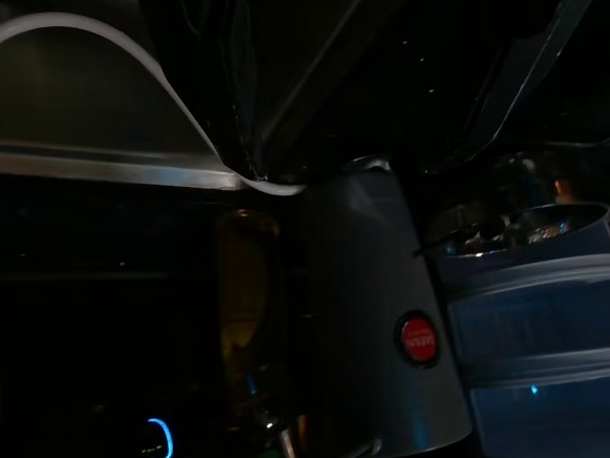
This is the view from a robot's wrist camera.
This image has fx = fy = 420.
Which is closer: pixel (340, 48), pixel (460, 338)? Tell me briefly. Pixel (340, 48).
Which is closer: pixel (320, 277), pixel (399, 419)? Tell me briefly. Pixel (399, 419).
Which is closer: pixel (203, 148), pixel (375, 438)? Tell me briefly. Pixel (375, 438).
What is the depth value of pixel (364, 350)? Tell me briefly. 34.2 cm, roughly.
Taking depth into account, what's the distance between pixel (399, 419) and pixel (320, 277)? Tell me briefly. Looks like 13.2 cm.
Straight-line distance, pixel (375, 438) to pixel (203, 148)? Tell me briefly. Somewhere around 28.7 cm.
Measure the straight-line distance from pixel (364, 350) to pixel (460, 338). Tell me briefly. Straight line: 21.5 cm.
